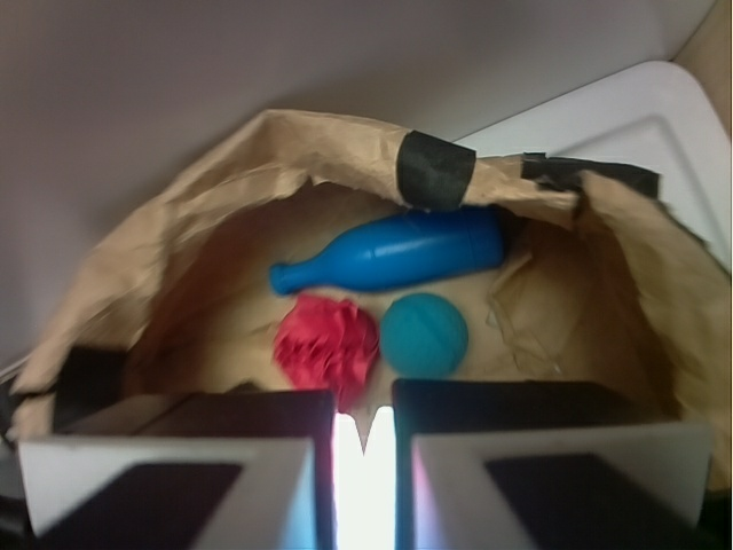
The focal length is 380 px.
the teal ball near [424, 335] camera depth ... 164 millimeters
the blue bowling pin near [389, 253] camera depth ... 170 millimeters
the red paper near [328, 345] camera depth ... 168 millimeters
the brown paper bag near [173, 246] camera depth ... 124 millimeters
the blue bowling pin near [389, 253] breadth ... 32 millimeters
the blue bowling pin near [389, 253] actual length ... 111 millimeters
